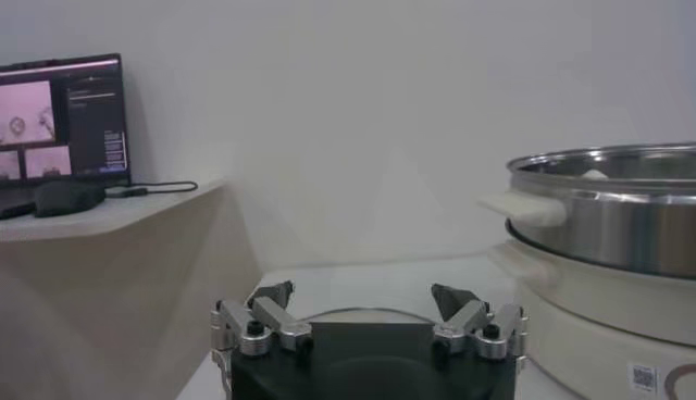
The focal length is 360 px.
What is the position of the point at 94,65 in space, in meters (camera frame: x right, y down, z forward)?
(-0.502, -0.266, 0.694)

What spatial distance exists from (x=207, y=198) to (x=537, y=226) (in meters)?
0.63

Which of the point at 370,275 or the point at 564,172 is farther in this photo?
the point at 370,275

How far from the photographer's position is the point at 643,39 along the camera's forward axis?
619 mm

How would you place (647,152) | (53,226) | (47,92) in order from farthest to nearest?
(47,92)
(647,152)
(53,226)

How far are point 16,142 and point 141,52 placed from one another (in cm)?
31.0

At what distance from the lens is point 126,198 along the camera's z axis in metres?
0.55

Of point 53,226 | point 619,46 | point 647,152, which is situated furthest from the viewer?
point 619,46

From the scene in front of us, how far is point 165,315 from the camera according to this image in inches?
32.21

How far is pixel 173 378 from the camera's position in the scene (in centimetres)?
85.1

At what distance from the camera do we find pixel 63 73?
0.70 metres

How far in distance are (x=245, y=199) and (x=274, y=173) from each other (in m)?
0.09

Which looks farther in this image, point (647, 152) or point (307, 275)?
point (307, 275)

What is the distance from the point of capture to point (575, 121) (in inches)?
25.80

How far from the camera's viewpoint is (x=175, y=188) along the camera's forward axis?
59.7cm

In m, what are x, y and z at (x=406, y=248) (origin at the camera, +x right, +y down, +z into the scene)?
(0.115, 0.095, 0.730)

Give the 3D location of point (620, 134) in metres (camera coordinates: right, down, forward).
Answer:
(0.498, -0.124, 0.652)

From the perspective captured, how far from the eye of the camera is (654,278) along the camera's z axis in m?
0.27

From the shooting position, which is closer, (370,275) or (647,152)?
(647,152)

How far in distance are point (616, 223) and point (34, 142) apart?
956mm

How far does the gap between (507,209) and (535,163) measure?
149 mm

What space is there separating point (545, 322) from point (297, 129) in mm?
529

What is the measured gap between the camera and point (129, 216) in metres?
0.44
